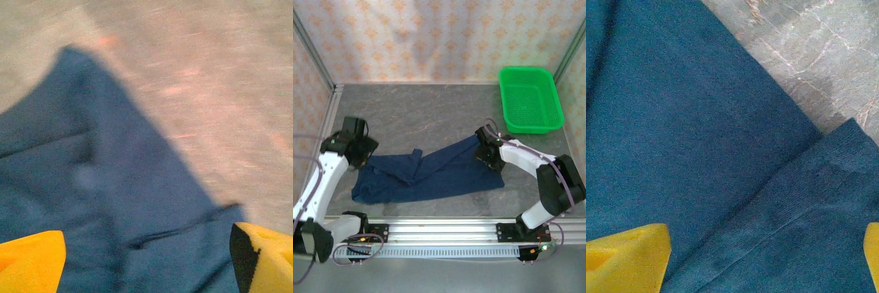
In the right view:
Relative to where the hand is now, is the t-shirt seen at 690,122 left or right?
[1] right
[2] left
2
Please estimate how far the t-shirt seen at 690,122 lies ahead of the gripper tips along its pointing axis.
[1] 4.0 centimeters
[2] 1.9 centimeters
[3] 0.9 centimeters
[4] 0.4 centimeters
1
